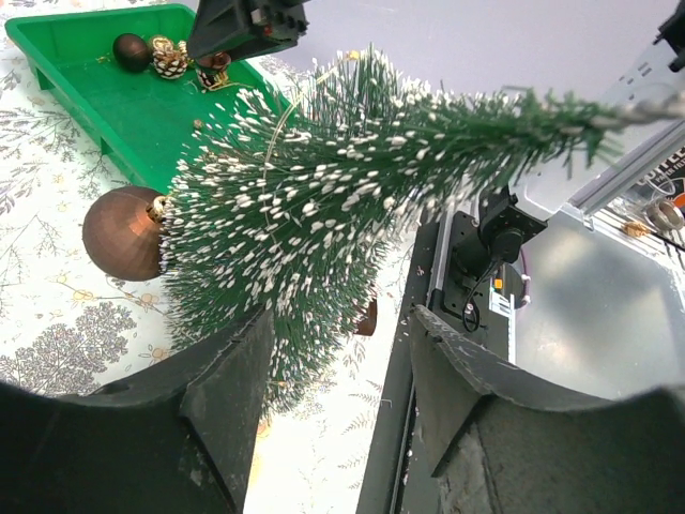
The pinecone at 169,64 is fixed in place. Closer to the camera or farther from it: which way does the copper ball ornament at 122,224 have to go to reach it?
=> Farther
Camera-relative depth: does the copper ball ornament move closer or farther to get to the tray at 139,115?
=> Farther
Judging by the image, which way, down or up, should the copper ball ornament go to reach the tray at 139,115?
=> Up
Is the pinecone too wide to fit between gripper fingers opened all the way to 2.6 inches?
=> No
